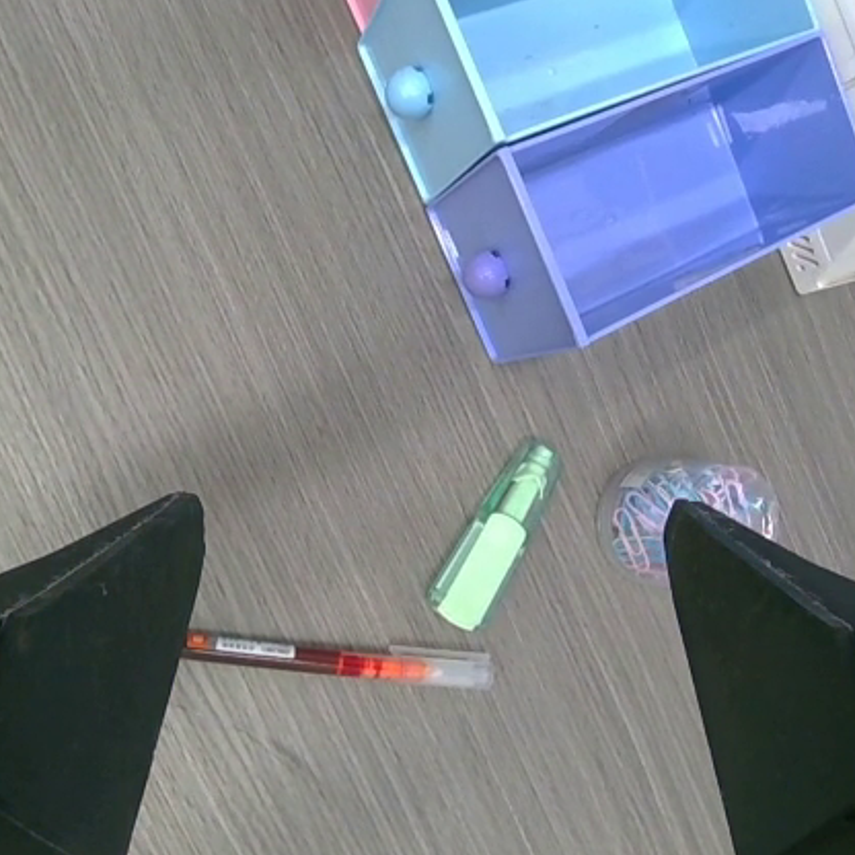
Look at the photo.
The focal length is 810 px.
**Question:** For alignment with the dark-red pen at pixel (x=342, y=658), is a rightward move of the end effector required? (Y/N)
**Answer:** N

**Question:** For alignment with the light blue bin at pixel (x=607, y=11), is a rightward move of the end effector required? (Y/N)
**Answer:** Y

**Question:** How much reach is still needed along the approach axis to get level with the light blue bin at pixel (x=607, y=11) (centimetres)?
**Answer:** I'd say 30.9 cm.

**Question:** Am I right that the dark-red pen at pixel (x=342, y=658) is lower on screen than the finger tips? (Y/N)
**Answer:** Y.

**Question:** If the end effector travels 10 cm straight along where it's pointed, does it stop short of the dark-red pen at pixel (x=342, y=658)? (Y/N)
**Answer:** N

